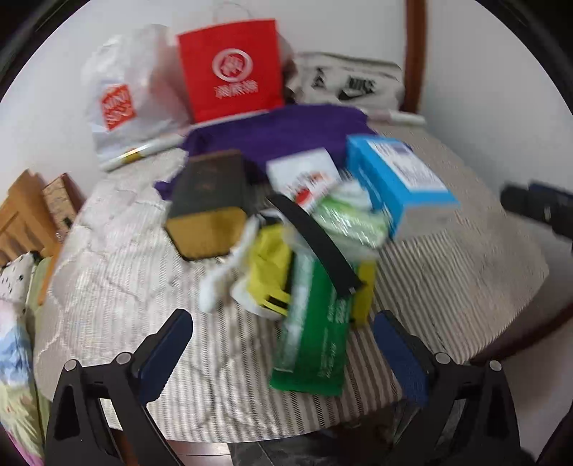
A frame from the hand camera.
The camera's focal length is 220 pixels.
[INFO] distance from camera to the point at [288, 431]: 124mm
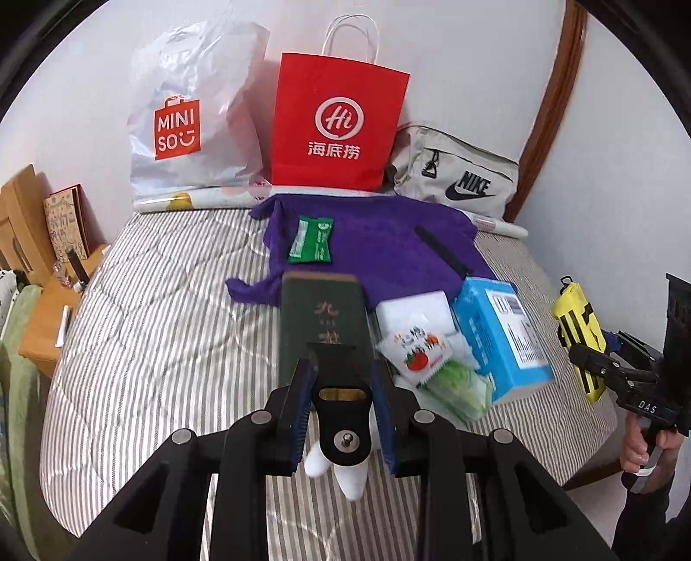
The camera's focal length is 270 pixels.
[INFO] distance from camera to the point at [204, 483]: 59mm
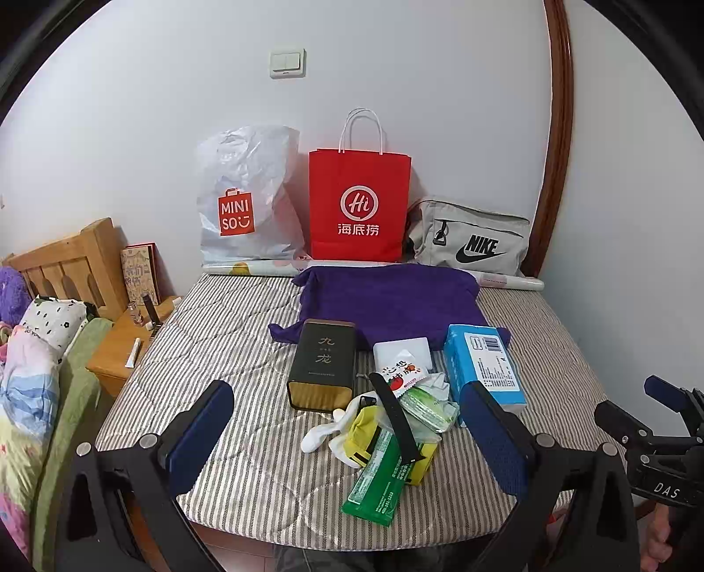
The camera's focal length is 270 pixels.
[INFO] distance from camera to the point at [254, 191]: 510mm
